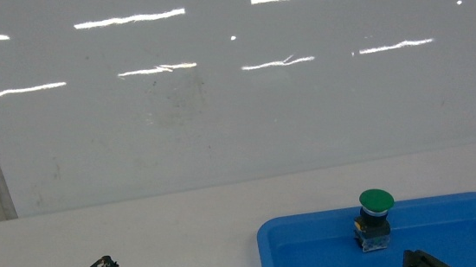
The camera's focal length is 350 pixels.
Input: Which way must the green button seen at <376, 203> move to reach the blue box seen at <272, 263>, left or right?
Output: left
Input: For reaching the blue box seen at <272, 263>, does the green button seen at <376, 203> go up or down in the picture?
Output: down
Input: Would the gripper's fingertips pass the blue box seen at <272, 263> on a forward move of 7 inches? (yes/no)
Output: no
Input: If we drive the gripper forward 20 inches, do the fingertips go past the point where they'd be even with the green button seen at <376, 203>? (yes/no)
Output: yes
